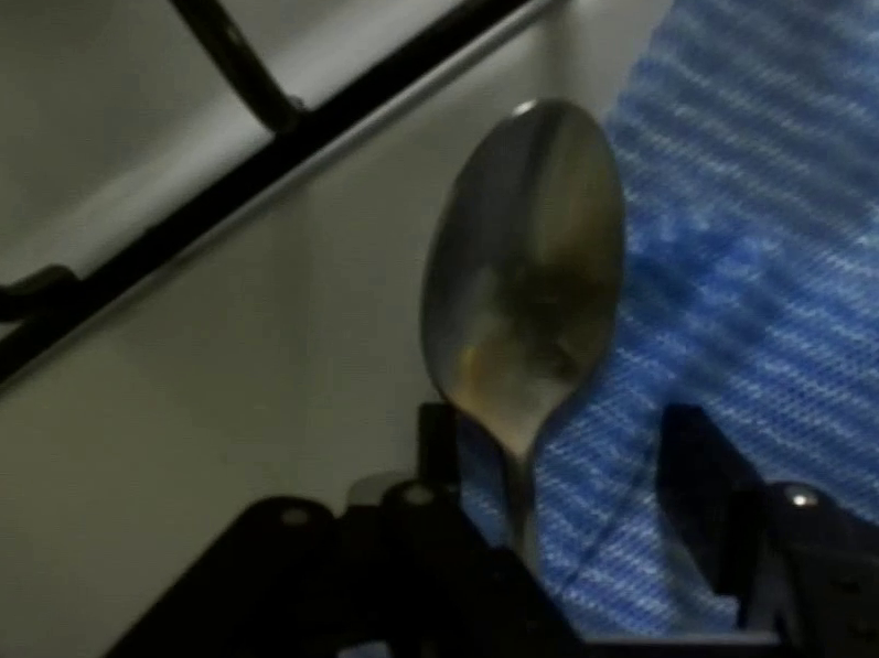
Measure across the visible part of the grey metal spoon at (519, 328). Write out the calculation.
Actual size ≈ 3.6 cm
Edge pixels: (424, 306), (607, 350)
Size in the image = √((607 − 424)² + (350 − 306)²) = 188 px
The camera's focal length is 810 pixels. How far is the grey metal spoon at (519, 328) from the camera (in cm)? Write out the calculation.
Distance from the camera = focal length × actual size ÷ size in the image = 810 × 3.6 ÷ 188 = 15.5 cm
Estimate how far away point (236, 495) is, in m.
0.176
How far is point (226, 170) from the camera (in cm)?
16.0
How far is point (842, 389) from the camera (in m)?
0.159
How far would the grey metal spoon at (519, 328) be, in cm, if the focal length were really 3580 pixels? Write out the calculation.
Distance from the camera = focal length × actual size ÷ size in the image = 3580 × 3.6 ÷ 188 = 68.6 cm
